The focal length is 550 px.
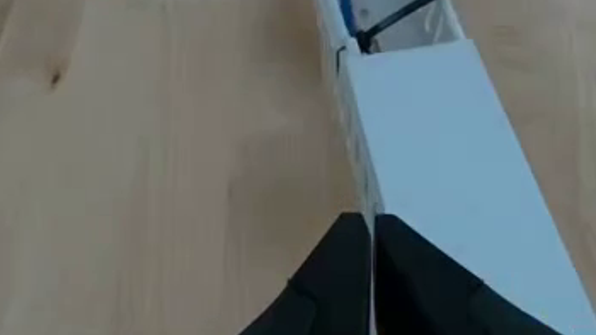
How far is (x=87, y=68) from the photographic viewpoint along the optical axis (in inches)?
11.17

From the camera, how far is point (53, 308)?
0.724ft

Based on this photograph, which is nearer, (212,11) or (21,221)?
(21,221)

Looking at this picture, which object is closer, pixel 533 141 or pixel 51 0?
pixel 533 141

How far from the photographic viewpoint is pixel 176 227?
23.5 centimetres

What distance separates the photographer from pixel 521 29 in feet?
0.906

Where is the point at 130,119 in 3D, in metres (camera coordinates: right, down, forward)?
(-0.079, -0.023, 0.265)

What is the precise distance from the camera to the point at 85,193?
0.246 m

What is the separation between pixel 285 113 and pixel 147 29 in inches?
3.68

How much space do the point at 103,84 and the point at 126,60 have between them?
1.8 centimetres

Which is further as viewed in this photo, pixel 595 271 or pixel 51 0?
pixel 51 0

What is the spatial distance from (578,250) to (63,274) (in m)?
0.203

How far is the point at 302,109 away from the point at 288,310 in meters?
0.197

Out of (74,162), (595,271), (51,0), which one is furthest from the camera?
(51,0)

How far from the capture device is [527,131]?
245mm

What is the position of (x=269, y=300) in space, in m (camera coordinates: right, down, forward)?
(-0.010, 0.050, 0.216)

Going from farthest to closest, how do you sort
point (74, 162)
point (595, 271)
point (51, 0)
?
point (51, 0)
point (74, 162)
point (595, 271)

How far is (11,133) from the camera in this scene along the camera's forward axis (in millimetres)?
266

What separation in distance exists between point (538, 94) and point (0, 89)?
0.261 meters

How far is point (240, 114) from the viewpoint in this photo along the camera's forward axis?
26.2 cm

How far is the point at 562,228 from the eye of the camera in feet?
0.723

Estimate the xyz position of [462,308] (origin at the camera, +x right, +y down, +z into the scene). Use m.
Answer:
(0.020, 0.017, 0.069)
